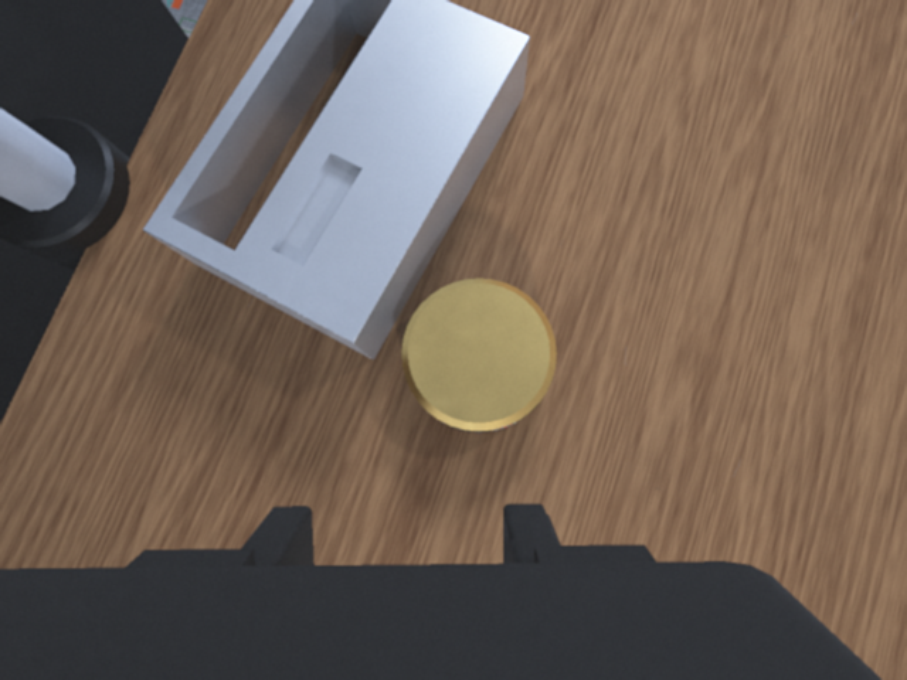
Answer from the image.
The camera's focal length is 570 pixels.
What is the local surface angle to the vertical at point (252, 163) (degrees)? 0°
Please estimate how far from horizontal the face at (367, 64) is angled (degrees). 0°
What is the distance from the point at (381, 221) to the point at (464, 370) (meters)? 0.091 m
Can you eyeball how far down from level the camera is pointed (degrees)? 79°
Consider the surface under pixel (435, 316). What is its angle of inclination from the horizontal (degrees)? 0°
